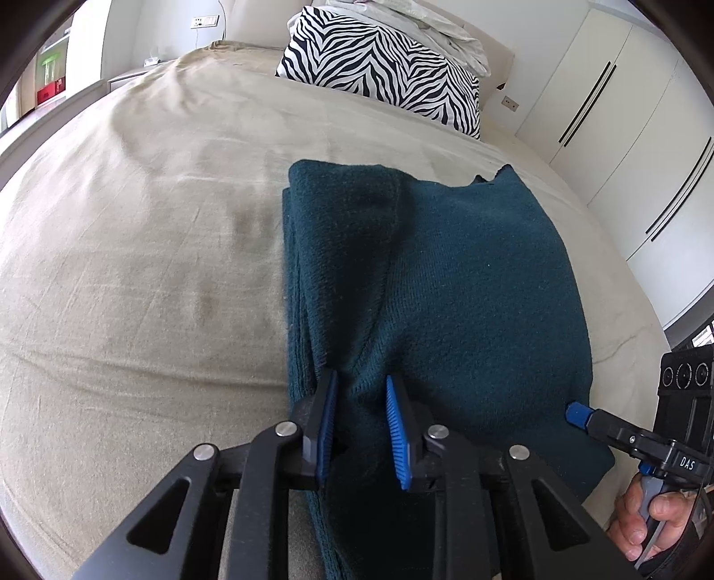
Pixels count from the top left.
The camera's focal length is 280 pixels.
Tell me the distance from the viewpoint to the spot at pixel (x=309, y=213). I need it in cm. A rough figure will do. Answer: Depth: 14 centimetres.
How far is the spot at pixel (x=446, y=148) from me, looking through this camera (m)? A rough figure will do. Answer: 0.40 metres.
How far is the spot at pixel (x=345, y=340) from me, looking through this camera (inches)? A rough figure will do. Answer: The camera is 5 inches from the spot at pixel (x=345, y=340).
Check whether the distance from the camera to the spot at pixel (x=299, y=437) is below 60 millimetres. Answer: No.
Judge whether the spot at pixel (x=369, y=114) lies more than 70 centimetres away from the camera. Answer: No.
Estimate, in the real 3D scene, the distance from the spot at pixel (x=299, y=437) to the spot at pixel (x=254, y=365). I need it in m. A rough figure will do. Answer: About 0.05 metres, straight-line.
